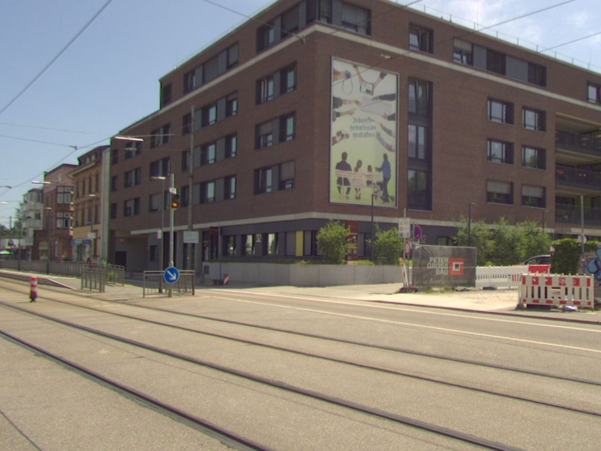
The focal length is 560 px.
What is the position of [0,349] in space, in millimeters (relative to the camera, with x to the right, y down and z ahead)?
(-4780, 1946, 9576)

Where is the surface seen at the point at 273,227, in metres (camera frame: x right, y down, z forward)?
(-1.65, 0.15, 35.73)

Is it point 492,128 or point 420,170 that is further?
point 492,128

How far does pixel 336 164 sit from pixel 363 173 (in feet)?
6.60

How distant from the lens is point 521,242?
3745 cm

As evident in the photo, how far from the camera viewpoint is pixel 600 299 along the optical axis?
16.5 meters

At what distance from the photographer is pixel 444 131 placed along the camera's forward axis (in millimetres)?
37202

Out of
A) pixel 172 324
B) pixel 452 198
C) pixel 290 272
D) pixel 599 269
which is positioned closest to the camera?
pixel 172 324

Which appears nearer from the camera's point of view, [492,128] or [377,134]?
[377,134]

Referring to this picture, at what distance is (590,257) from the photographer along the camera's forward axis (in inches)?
696

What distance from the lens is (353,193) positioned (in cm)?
3346

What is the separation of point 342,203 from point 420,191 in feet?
21.3

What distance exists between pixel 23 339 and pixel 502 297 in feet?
56.2

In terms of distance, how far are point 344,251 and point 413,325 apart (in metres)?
17.8

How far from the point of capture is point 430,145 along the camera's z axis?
36572 millimetres

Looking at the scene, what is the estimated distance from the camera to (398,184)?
35056 millimetres

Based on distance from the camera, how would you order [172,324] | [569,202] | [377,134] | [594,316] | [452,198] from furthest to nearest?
[569,202], [452,198], [377,134], [594,316], [172,324]

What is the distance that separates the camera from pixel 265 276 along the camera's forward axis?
111 ft

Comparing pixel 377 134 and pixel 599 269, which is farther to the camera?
pixel 377 134

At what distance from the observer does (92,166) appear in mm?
70929

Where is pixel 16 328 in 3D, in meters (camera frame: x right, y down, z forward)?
(-5.91, 2.10, 12.47)

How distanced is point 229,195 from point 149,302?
866 inches

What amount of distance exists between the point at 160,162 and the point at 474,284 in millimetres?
34994
